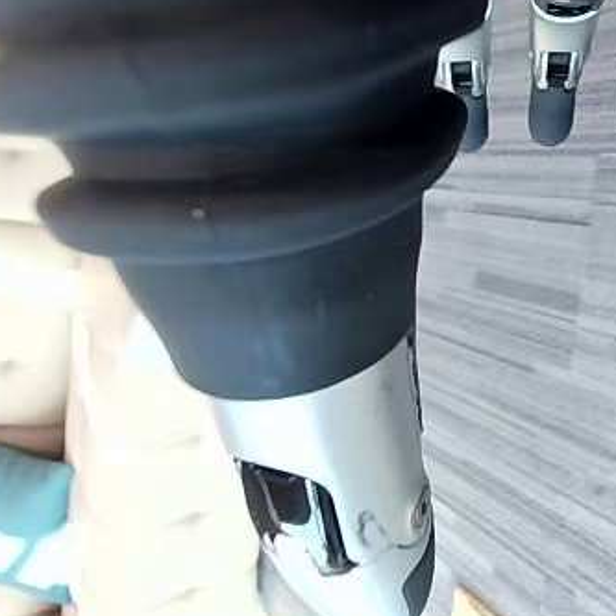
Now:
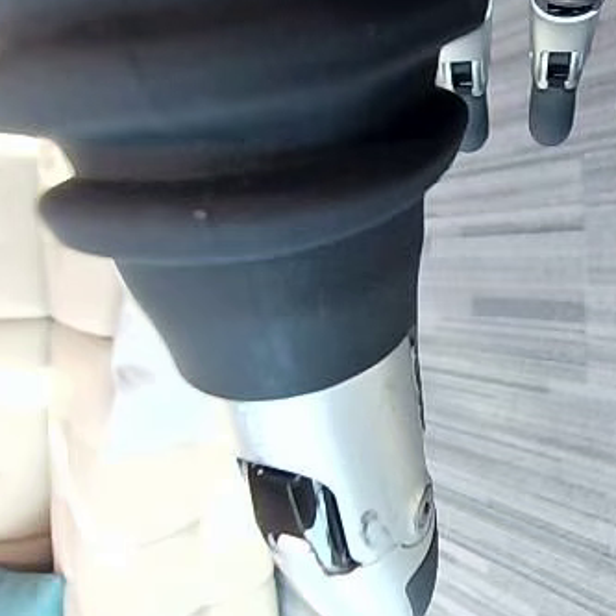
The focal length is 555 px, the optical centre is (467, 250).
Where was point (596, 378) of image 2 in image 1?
[578, 367]
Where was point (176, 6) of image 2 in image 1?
on the gripper
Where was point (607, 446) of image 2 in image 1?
[578, 429]
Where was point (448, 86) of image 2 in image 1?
on the gripper
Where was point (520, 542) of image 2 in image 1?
[486, 502]
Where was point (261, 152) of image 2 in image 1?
on the gripper
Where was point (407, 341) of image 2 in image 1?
on the gripper
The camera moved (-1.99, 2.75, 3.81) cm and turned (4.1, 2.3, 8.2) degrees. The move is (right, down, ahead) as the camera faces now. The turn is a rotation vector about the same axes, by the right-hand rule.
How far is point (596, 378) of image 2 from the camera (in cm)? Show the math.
Match in image 1: (578, 367)
Lens distortion: small
Corrected for the turn = (578, 367) rotated by (-4.1, -2.3, -8.2) degrees = (575, 392)
Shift in x = 575 - 596 = -21 px
Pixels from centre = 575 - 467 = 108 px
Depth = (focal length × move right - pixels from centre × move ahead) / shift = (555 × (-1.99) - 108 × 3.81) / (-21) = (-1104.45 - 411.48) / (-21) = -1515.93 / (-21) = 72.2 cm
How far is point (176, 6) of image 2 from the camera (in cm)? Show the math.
Match in image 1: it moves with the camera, so can't triangulate
Estimated depth ≈ 4.5 cm
